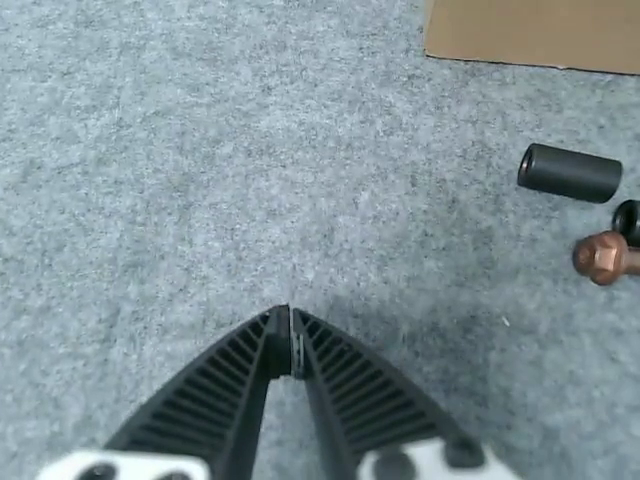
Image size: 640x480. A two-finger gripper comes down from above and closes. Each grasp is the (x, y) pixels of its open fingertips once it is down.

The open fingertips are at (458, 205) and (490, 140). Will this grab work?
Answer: No

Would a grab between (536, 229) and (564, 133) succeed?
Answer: Yes

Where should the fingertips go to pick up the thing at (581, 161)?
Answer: [[556, 219], [566, 147]]

